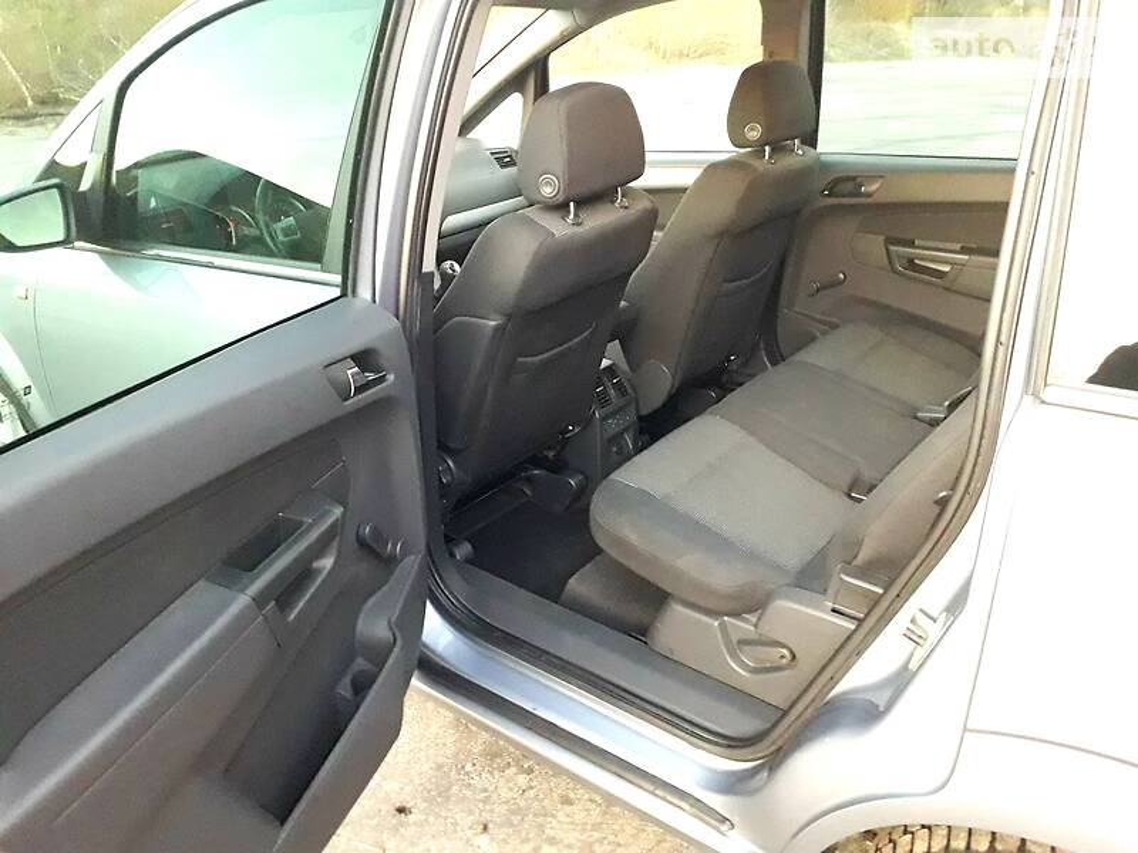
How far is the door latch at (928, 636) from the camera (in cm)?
104.6
